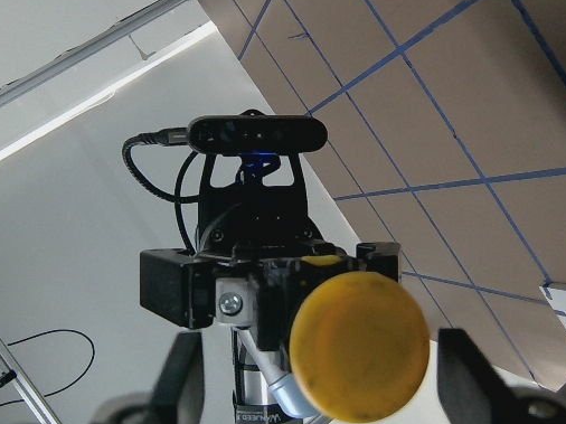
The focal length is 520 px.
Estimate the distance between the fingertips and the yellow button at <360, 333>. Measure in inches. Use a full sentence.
The yellow button at <360, 333> lies roughly 1.2 inches from the fingertips.
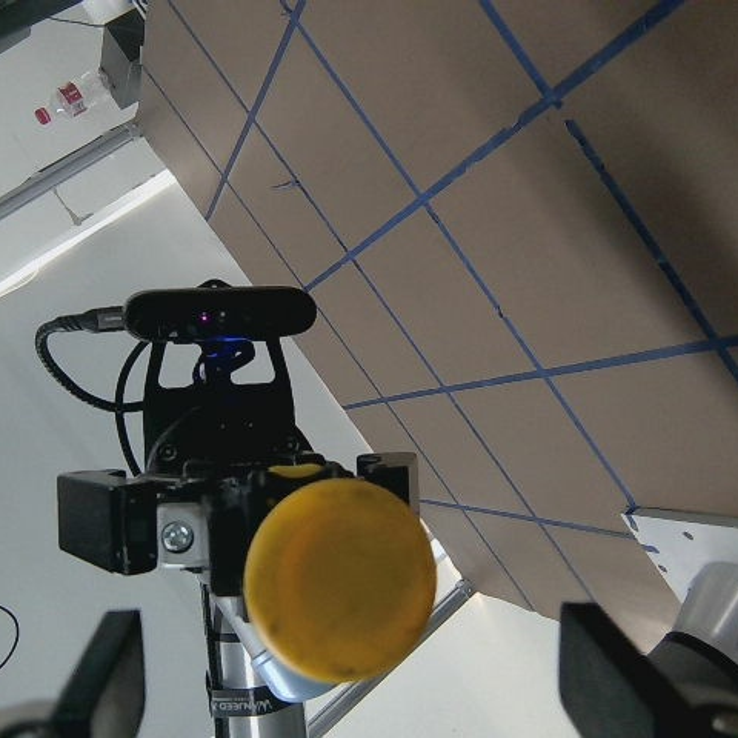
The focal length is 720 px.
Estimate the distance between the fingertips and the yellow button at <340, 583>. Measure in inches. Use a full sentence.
The yellow button at <340, 583> lies roughly 1.1 inches from the fingertips.
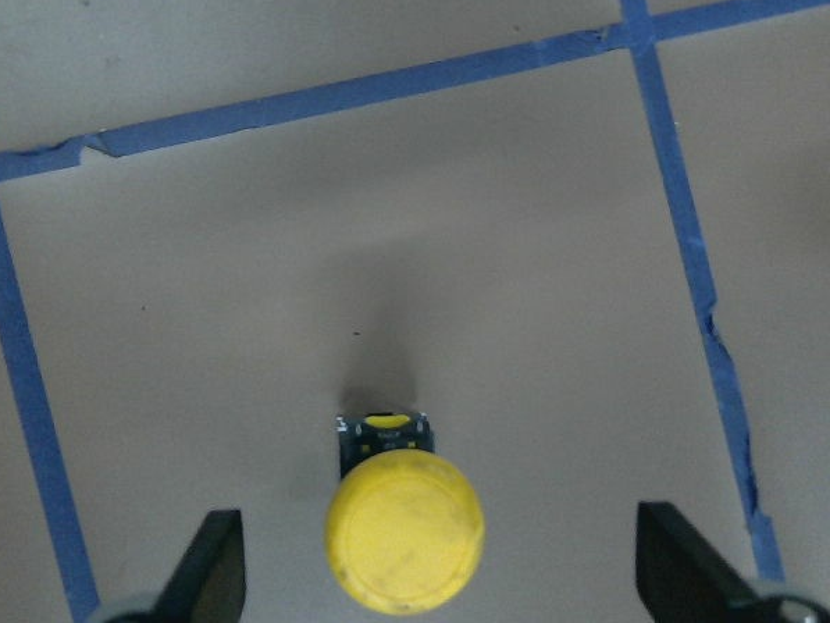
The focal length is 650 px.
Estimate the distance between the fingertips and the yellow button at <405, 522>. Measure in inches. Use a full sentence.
The yellow button at <405, 522> lies roughly 0.3 inches from the fingertips.
